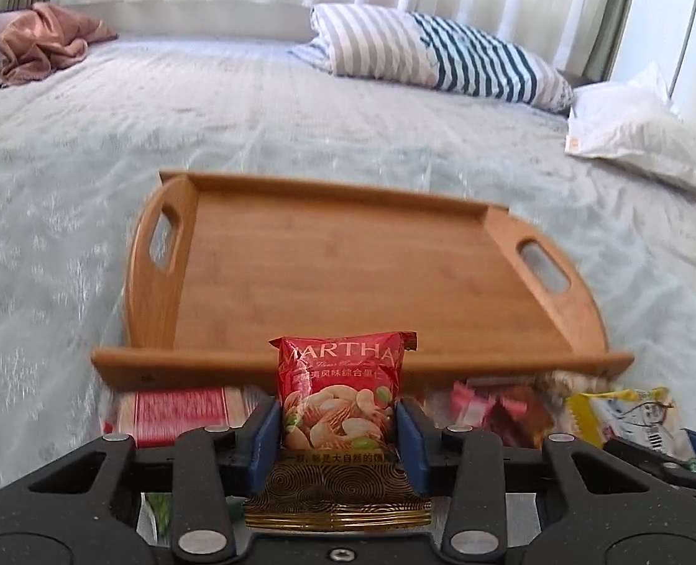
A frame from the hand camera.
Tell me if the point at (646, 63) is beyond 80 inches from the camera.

Nope.

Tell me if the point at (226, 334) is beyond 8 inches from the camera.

Yep.

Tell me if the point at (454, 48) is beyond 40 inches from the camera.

Yep.

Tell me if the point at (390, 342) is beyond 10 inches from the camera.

Nope.

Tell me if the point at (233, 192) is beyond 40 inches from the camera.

Nope.

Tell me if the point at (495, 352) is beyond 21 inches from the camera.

Nope.

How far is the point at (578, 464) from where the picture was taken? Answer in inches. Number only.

3.4

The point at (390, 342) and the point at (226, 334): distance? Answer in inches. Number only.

5.8

